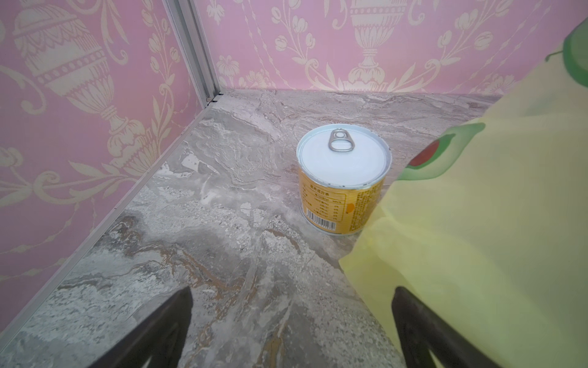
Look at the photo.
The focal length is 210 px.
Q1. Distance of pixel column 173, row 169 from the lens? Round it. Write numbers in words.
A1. twenty-six centimetres

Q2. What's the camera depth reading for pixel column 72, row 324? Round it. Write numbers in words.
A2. fifteen centimetres

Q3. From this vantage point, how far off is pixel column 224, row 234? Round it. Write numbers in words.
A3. twenty centimetres

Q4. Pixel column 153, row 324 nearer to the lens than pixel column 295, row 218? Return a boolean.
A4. true

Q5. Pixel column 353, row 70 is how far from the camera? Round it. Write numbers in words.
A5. thirty-eight centimetres

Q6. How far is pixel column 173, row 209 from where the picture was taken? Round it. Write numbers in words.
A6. twenty-two centimetres

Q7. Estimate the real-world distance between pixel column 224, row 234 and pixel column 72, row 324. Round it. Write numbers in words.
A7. twelve centimetres

